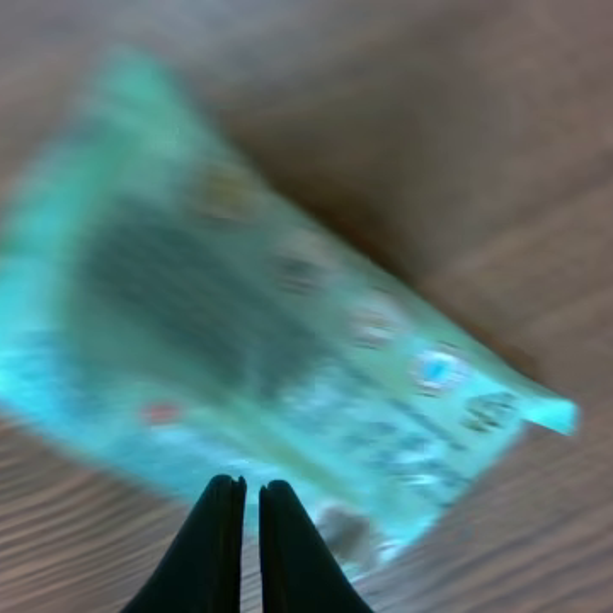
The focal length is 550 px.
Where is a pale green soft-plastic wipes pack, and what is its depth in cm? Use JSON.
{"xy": [167, 324], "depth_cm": 12.4}
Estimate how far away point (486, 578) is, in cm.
16.0
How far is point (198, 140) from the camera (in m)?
0.12
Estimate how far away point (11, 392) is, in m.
0.12
